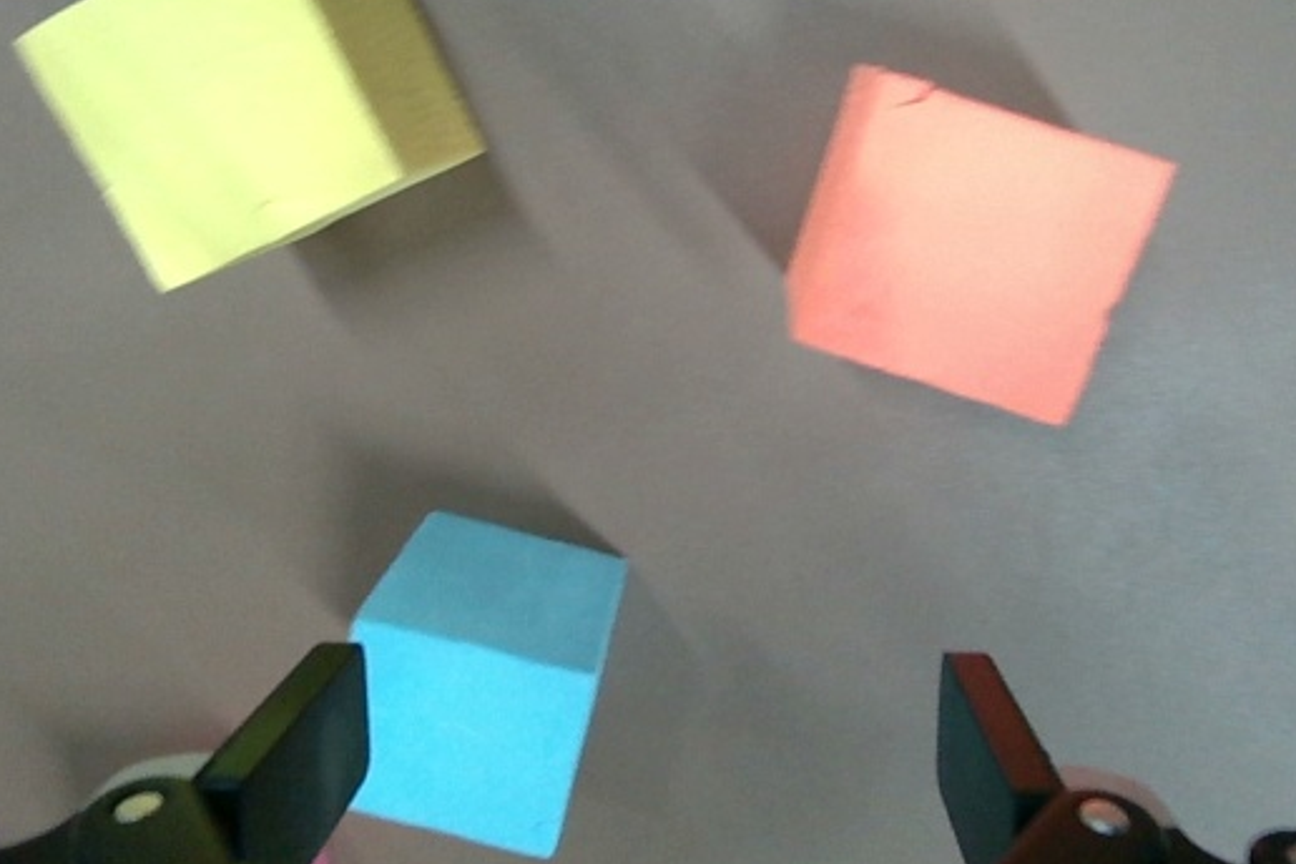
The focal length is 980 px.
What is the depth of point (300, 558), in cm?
30.0
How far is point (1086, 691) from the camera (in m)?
0.296
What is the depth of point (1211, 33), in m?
0.241
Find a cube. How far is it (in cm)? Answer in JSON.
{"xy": [973, 234], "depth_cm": 19.8}
